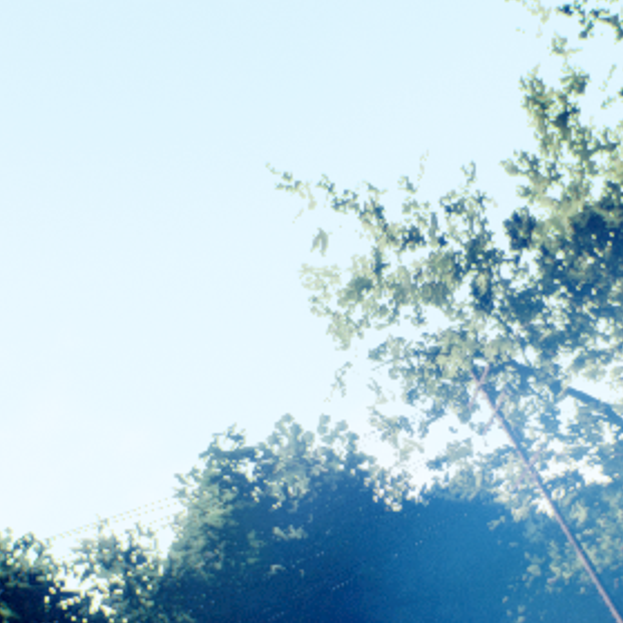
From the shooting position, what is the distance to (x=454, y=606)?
210ft

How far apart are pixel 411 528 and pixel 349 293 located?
135 ft

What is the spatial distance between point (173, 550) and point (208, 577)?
11.3m

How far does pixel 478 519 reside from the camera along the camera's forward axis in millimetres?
52929

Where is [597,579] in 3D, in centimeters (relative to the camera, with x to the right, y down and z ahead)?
(642, 607, 1453)

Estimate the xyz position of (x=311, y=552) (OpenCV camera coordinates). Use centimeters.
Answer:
(12, 1939, 5466)

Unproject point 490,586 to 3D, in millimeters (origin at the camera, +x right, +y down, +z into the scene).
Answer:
(14572, 22674, 53993)

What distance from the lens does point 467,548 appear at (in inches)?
2075

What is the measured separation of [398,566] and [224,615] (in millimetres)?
15267

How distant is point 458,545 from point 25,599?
109 ft

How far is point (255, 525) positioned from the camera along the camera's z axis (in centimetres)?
5825

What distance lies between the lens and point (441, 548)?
2274 inches

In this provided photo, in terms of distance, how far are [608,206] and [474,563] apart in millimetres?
39061

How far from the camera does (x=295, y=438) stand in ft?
207

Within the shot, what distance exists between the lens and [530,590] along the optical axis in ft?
224

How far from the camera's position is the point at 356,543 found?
56037 mm

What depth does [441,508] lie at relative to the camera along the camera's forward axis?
55.5m

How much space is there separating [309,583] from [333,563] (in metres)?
2.73
